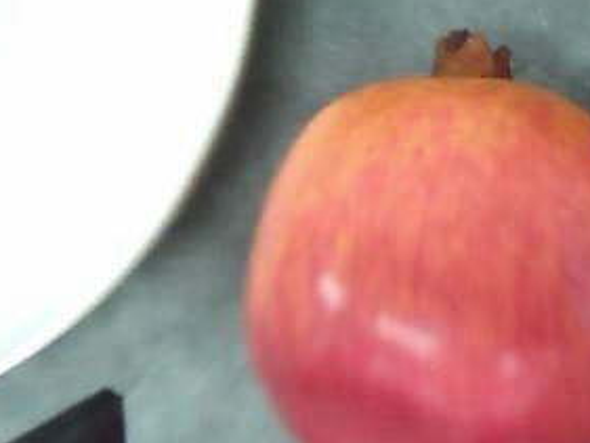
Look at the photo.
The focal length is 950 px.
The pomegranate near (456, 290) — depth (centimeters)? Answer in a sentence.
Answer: The pomegranate near (456, 290) lies at roughly 14.2 centimeters from the camera.
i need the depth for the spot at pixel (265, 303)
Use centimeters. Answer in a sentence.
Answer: In camera coordinates, the spot at pixel (265, 303) has a depth of 16.2 centimeters.
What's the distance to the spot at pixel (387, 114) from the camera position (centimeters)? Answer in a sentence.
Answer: The spot at pixel (387, 114) is at a depth of 15.9 centimeters.
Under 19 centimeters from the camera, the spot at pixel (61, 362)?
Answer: no
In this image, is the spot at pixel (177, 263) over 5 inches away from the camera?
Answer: yes
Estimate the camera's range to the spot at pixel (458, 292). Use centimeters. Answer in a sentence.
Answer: The depth of the spot at pixel (458, 292) is 14.2 centimeters.
